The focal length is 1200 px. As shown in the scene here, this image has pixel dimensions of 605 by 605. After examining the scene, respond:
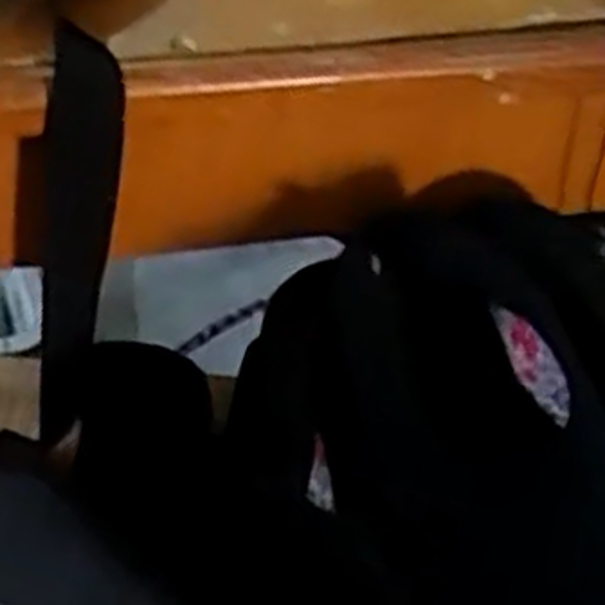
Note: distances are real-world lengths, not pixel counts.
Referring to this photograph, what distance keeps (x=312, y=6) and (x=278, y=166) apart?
0.072 metres

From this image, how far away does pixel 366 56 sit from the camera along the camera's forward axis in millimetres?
531

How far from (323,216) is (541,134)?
0.112 m

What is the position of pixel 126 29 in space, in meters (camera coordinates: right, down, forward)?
(-0.074, -0.114, 0.516)

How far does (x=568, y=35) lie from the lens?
0.558 metres

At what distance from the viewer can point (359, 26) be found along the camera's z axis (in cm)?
54.1

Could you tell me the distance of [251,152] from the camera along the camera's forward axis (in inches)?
21.72

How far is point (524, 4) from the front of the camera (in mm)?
562

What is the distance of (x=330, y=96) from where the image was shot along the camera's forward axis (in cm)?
53.2

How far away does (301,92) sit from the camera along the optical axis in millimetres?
527

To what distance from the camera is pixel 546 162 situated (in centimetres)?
61.3

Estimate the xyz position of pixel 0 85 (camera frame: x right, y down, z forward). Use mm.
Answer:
(-123, -87, 494)

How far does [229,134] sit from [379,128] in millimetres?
69

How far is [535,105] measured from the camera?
574 millimetres

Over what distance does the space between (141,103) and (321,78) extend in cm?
7.8

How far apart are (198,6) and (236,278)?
636 millimetres

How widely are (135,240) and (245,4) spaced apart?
0.119 m

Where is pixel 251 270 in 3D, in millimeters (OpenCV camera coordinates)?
(-50, -29, 1162)
